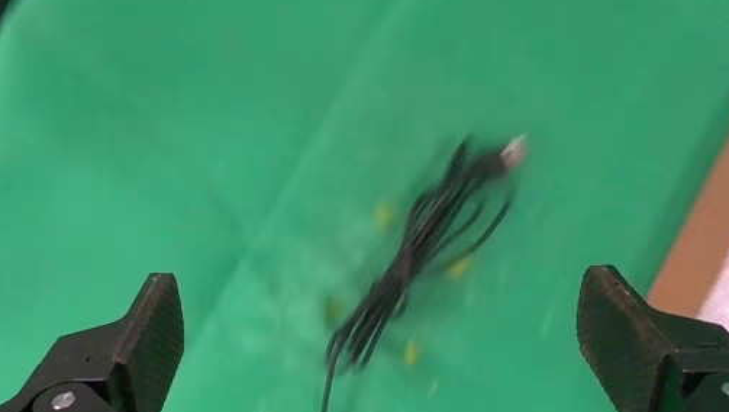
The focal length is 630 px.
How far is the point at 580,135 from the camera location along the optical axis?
393mm

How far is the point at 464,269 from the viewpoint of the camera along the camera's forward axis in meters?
0.376

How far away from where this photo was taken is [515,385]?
0.388m

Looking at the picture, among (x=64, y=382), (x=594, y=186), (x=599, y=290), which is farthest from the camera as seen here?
(x=594, y=186)

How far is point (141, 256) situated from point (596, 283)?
9.78 inches

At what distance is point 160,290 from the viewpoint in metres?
0.132

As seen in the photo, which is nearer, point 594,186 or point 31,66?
point 31,66

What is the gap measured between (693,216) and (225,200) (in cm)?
29.6

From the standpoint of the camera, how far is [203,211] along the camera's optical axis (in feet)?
1.094

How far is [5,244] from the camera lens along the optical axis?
30.6cm

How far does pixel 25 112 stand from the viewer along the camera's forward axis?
12.03 inches

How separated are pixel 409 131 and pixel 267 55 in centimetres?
8.8

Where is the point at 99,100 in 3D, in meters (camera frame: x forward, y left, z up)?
(0.315, 0.133, 0.052)

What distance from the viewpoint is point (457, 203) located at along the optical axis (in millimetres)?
371

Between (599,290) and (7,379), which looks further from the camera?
(7,379)

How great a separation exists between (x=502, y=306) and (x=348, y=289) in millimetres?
97

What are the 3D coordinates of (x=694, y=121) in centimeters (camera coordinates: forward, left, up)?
(41.4, -21.0, 5.3)
